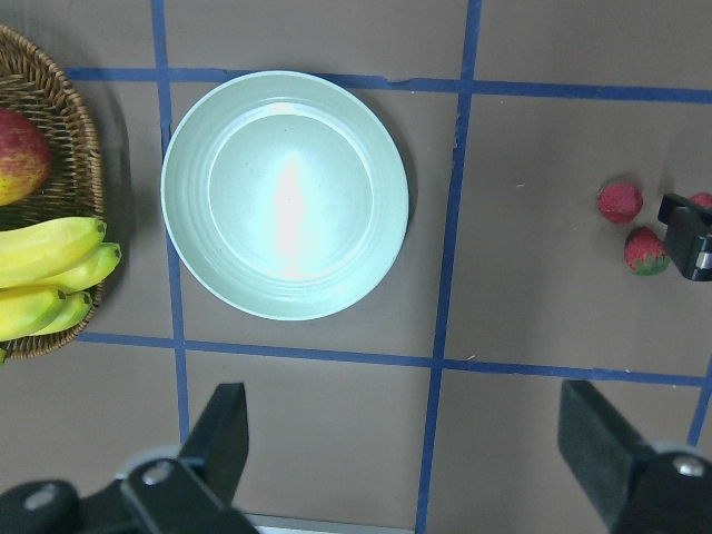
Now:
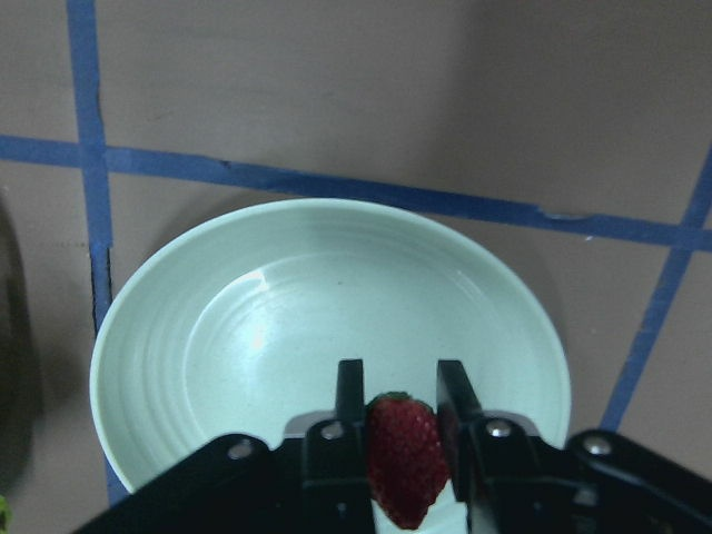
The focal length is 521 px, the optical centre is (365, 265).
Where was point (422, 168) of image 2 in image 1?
[319, 62]
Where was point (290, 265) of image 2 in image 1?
[259, 120]
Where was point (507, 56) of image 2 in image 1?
[351, 1]
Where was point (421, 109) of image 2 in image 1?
[314, 32]
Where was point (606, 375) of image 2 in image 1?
[444, 178]
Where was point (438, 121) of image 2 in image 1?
[324, 37]
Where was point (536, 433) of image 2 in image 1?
on the gripper
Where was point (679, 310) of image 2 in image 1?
[474, 131]
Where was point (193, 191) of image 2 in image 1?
[209, 87]
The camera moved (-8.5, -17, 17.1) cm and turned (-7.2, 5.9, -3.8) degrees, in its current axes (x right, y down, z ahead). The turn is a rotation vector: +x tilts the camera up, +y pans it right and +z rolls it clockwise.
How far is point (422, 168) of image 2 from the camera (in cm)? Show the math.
Same point in image 1: (319, 62)
Lens distortion: small
Without the rotation = (319, 62) rotated by (7.2, -5.9, 3.8) degrees = (277, -26)
Disparity in y = -26 - 168 = -194 px
Pixels from centre = -26 - 265 = -291 px
Depth = (focal length * move down - pixels from centre * move ahead) / disparity = (521 * (-17) - (-291) * 17.1) / (-194) = (-8857 - (-4976.1)) / (-194) = -3880.9 / (-194) = 20.0 cm
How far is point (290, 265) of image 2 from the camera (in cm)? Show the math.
Same point in image 1: (259, 120)
Lens distortion: small
Without the rotation = (259, 120) rotated by (7.2, -5.9, 3.8) degrees = (208, 32)
Disparity in y = 32 - 265 = -233 px
Pixels from centre = 32 - 265 = -233 px
Depth = (focal length * move down - pixels from centre * move ahead) / disparity = (521 * (-17) - (-233) * 17.1) / (-233) = (-8857 - (-3984.3)) / (-233) = -4872.7 / (-233) = 20.9 cm
